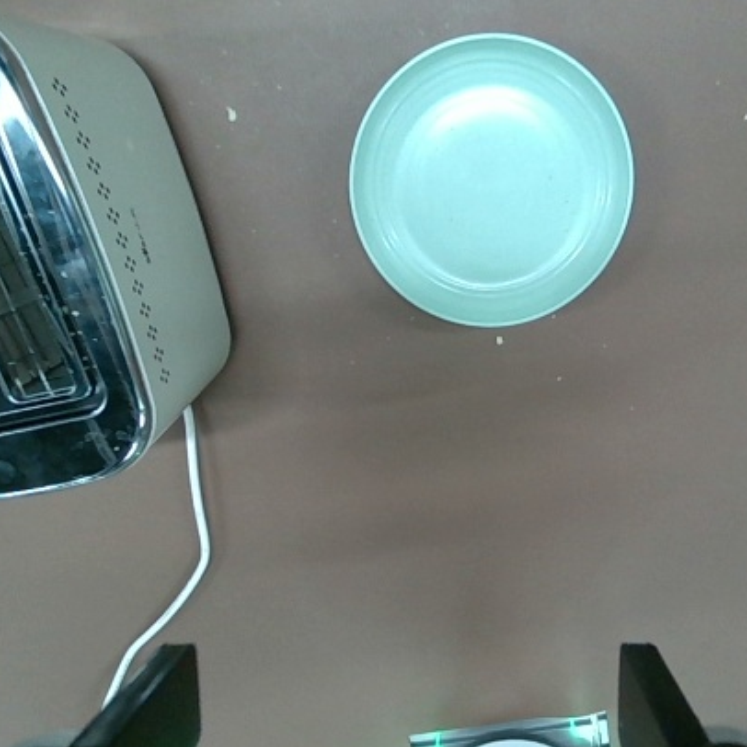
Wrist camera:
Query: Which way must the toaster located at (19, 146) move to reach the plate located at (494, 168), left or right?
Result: Right
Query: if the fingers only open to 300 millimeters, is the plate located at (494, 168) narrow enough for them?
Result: Yes
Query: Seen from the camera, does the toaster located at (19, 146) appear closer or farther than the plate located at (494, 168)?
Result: Closer
